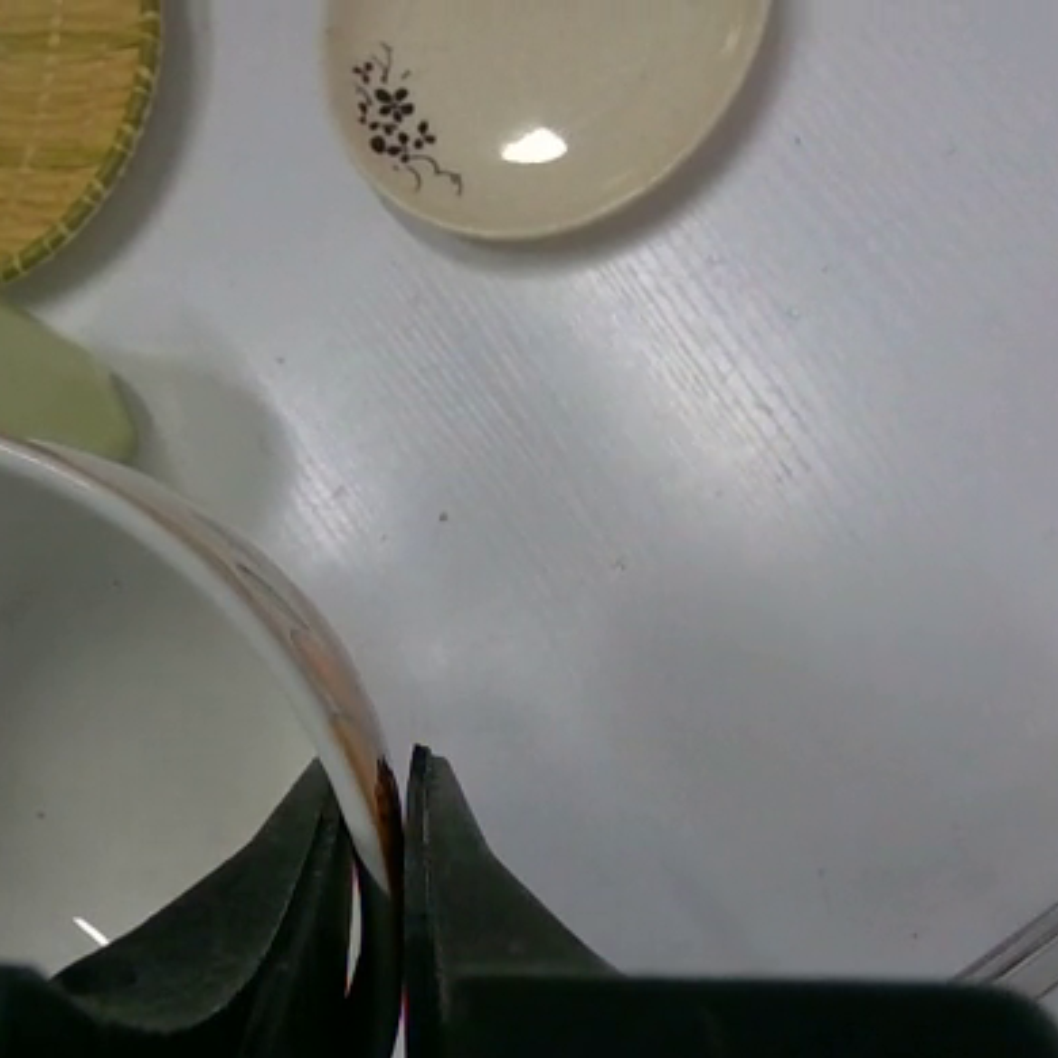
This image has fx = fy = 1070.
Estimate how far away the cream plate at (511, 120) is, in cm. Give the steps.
Actual span ~ 13.0 cm
Edge pixels: (337, 119), (717, 119)
Apparent span = 717 - 337 = 380 px
Distance = focal length * actual span / apparent span = 1070 * 13.0 / 380 = 36.6 cm
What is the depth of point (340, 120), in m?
0.370
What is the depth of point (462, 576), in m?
0.370
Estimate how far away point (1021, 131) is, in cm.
31.0
